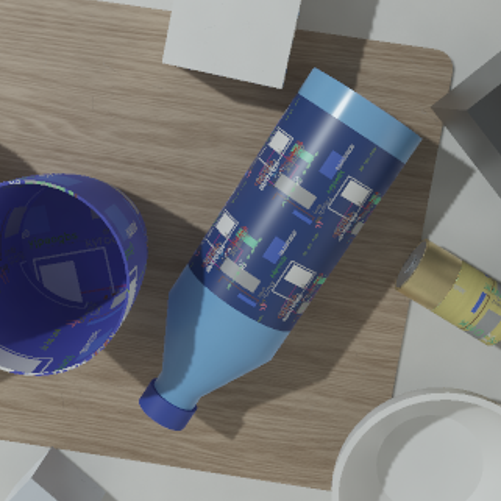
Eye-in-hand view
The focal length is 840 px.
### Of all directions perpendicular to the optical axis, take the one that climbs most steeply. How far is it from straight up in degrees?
79

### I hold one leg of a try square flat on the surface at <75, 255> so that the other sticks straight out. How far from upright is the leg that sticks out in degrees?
0

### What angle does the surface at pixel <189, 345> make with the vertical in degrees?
57

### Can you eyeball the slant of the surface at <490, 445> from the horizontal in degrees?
39

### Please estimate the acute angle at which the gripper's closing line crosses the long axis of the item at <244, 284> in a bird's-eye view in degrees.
57

